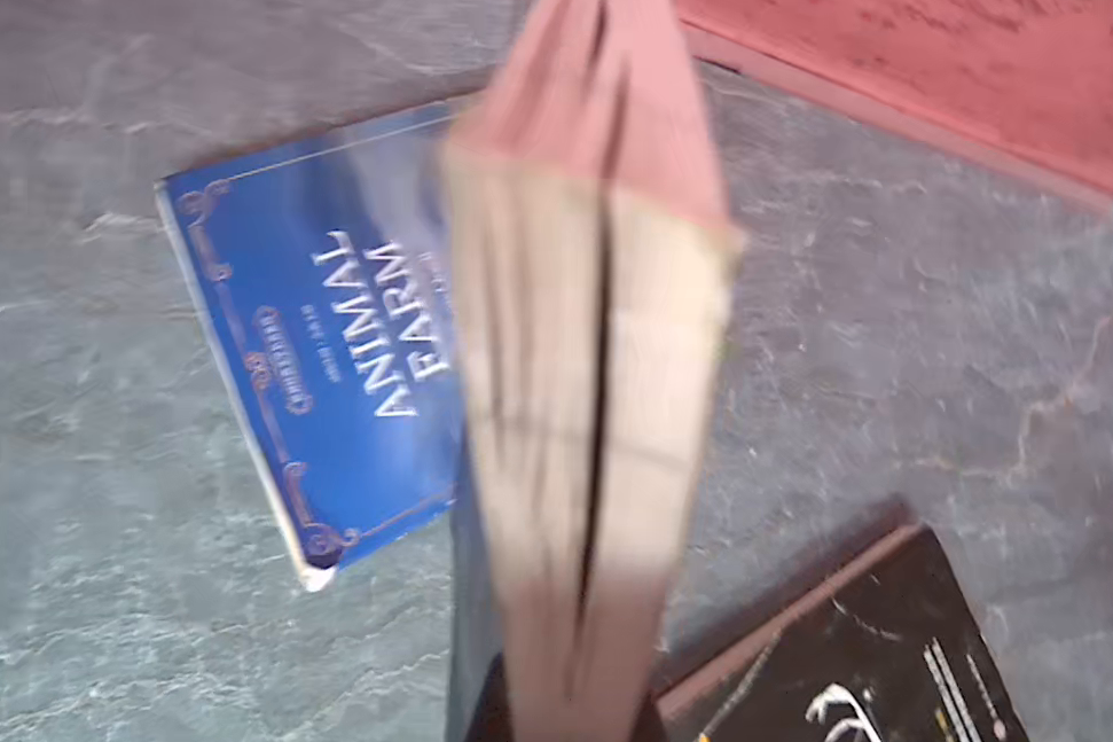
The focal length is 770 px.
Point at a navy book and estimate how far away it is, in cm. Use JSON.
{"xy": [311, 224], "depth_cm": 30.0}
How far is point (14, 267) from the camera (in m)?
0.269
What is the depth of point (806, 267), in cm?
41.0
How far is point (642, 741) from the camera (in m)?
0.079
